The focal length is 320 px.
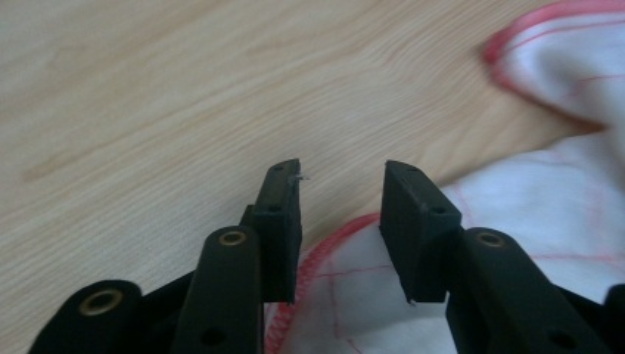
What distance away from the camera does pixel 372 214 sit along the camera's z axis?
13.1cm

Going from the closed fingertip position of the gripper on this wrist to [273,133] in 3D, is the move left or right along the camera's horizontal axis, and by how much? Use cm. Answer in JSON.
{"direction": "left", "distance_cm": 2.8}

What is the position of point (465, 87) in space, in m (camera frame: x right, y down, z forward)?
(0.076, -0.044, 0.156)

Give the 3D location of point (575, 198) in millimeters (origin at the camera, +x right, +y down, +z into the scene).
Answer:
(113, 9, 135)

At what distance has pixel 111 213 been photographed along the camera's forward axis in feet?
0.438

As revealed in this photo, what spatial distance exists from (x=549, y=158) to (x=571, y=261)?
4.5 cm

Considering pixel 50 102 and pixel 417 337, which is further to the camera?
pixel 50 102

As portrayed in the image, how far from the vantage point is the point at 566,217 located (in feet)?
0.432

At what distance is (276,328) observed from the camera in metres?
0.093

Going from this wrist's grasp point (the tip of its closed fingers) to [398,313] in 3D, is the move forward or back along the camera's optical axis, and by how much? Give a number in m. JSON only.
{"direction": "back", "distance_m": 0.020}

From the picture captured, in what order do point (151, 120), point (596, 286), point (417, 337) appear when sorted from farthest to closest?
1. point (151, 120)
2. point (596, 286)
3. point (417, 337)

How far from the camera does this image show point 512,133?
0.481 feet

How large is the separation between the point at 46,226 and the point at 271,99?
0.110 metres

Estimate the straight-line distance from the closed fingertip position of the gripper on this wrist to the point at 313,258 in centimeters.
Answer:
2.4

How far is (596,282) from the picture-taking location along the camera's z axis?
4.79 inches

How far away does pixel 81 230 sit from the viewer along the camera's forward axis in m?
0.131

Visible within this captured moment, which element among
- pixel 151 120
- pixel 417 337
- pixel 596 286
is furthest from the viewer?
pixel 151 120

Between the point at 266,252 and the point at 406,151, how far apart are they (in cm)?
9.0

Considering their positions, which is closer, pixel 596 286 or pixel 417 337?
pixel 417 337

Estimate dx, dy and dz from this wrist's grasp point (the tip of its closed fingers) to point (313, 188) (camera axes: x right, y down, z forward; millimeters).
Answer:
(-10, -2, 25)

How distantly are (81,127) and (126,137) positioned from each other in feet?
0.075

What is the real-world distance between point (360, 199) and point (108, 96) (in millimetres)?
131

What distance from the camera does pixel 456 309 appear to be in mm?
67

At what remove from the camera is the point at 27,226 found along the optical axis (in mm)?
132

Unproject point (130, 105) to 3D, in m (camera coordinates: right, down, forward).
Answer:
(-0.087, -0.034, 0.153)

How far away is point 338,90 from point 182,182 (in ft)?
0.276

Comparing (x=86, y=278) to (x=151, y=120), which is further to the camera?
(x=151, y=120)
